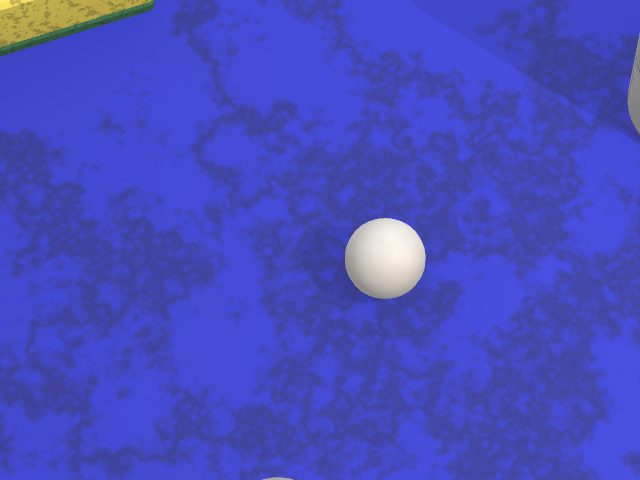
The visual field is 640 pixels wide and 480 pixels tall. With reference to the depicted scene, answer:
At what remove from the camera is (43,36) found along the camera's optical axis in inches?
42.89

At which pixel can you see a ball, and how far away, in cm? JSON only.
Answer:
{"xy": [385, 258], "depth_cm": 101.5}

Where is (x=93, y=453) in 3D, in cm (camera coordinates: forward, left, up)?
(101.3, 8.7, -8.2)

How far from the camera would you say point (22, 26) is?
3.531 feet

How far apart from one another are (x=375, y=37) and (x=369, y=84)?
0.074 feet

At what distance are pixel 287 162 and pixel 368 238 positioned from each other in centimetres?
6.7

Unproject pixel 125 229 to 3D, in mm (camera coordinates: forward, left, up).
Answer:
(1055, 78, 4)

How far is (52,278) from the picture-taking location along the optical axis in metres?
1.046

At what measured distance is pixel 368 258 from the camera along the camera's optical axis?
101.7cm

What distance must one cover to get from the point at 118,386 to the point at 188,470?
45mm

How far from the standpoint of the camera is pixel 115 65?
108.9cm

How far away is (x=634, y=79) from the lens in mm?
1051

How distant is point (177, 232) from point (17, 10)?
0.112 meters

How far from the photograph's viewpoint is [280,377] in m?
1.026

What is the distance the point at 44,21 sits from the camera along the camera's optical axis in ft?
3.539

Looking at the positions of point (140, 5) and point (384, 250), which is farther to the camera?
point (140, 5)

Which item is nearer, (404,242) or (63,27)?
(404,242)
